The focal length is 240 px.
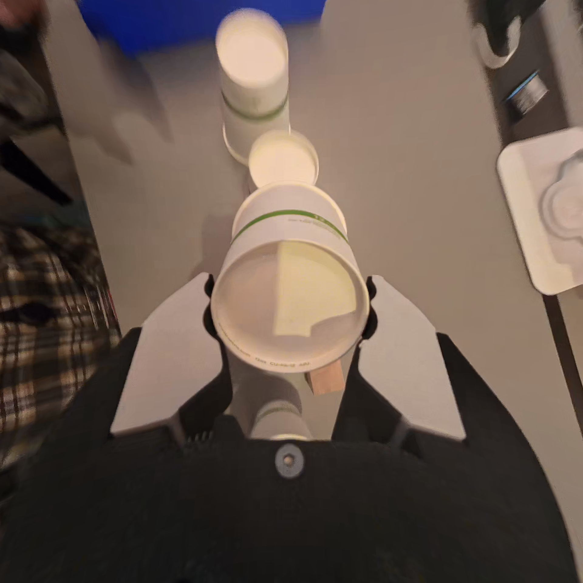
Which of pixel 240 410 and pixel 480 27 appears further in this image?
pixel 480 27

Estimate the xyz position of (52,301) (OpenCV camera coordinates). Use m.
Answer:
(-0.327, 0.014, 0.336)

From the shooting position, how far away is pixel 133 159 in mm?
310

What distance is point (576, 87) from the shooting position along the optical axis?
377 millimetres

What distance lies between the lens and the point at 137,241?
1.014ft

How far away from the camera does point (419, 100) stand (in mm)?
351

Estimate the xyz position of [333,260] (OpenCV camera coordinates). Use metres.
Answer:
(0.015, -0.011, 0.087)

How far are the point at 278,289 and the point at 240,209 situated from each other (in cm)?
11.5

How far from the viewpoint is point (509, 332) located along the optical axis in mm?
356

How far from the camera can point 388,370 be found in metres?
0.073

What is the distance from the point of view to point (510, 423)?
0.060 metres

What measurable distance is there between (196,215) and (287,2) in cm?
28.6

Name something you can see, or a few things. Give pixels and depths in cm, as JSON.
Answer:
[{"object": "inverted cup", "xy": [288, 284], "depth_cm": 9.1}]

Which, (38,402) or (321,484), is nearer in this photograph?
(321,484)

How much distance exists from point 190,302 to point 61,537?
6.9 cm

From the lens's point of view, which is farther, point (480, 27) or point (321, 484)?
point (480, 27)

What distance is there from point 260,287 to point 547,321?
47.7 cm

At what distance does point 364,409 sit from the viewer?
7.0 centimetres
